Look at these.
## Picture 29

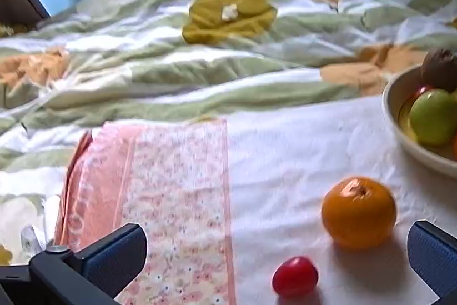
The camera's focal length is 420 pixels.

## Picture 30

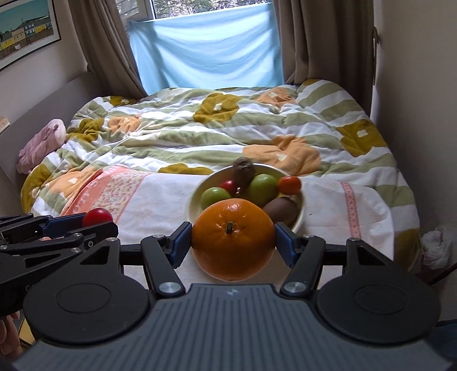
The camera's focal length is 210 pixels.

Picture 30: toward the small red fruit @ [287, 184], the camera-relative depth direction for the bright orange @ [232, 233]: farther
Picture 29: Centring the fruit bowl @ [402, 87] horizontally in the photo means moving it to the left.
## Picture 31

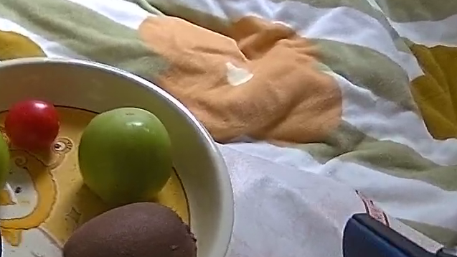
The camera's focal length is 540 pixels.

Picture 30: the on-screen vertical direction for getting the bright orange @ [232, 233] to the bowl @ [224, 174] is up
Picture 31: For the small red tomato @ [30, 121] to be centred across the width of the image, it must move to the right.
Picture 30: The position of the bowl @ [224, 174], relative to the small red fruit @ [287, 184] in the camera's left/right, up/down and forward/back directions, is 10.3 cm to the left, 1.7 cm up and 8.1 cm forward.
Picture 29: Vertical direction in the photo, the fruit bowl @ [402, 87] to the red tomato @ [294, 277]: down.
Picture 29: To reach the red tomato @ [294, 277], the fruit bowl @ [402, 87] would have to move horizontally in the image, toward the left.
